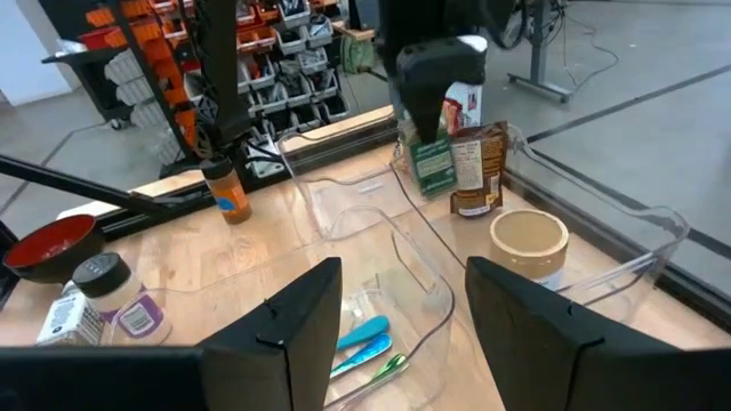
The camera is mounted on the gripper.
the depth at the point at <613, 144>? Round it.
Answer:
Somewhere near 213 centimetres.
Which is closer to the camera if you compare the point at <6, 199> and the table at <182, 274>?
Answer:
Going with the table at <182, 274>.
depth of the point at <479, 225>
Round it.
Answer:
It's roughly 48 centimetres from the lens.
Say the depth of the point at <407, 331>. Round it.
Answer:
That's 37 centimetres.
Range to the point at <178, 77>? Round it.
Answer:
Close to 229 centimetres.
